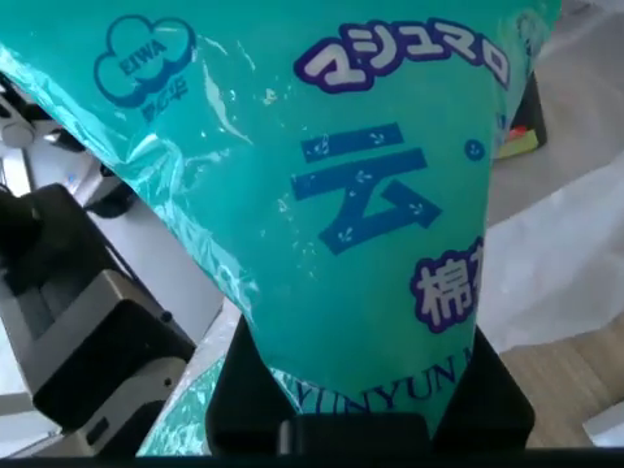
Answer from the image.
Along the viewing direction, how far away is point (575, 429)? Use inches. Depth: 9.6 in.
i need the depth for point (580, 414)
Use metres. The depth is 0.245 m.
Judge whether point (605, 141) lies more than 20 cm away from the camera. yes
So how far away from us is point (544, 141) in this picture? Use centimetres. It's about 28.4 cm away.
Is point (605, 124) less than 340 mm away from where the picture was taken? yes
